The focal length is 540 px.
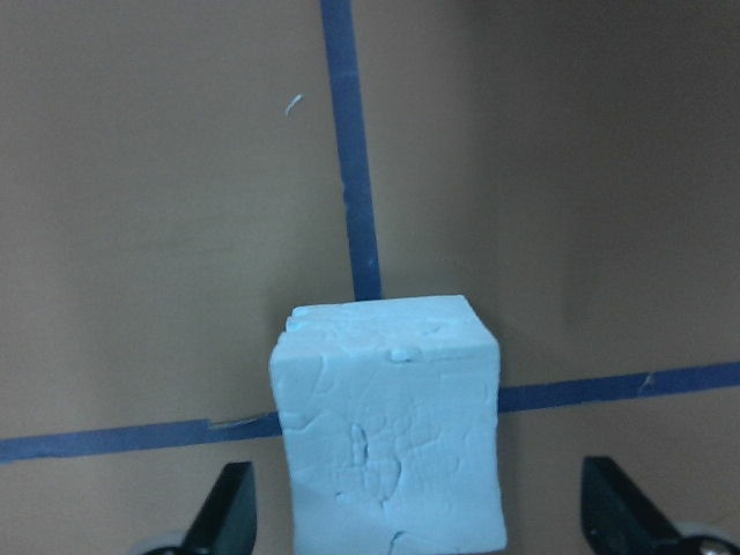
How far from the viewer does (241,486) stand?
0.438 ft

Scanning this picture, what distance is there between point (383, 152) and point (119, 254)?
0.325 ft

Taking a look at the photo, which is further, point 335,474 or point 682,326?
point 682,326

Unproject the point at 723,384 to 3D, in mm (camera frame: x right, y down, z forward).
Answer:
(132, 39, 201)

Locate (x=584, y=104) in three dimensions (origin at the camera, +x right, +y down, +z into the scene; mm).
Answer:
(71, -59, 181)

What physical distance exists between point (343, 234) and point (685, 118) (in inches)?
4.85

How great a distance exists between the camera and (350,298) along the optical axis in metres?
0.193

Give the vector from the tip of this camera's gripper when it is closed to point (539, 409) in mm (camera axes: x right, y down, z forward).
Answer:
(50, -8, 42)

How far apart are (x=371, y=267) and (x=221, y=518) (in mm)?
98

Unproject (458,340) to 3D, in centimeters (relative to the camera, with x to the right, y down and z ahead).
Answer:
(2.2, 1.6, 14.1)

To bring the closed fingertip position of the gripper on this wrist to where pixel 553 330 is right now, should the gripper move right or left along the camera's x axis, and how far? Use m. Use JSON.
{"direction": "right", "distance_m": 0.053}

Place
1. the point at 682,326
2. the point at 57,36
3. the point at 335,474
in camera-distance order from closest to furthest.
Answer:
1. the point at 335,474
2. the point at 57,36
3. the point at 682,326

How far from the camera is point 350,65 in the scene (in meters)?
0.177

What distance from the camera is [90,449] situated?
0.663 feet

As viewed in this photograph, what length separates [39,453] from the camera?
202 millimetres

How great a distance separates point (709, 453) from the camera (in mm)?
207

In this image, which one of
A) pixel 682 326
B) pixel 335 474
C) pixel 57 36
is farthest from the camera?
pixel 682 326

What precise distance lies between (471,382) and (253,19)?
0.437ft

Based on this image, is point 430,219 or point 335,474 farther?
point 430,219

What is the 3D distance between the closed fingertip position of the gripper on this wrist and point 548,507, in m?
0.081

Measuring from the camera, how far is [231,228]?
0.187 meters

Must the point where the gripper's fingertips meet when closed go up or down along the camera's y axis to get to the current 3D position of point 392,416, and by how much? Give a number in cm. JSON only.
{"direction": "up", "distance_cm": 2.2}

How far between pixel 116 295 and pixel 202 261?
0.034m

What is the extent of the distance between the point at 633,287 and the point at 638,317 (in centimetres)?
1.2

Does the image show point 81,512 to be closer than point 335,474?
No

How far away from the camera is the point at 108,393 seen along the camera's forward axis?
0.650ft

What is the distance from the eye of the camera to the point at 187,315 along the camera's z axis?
193 millimetres
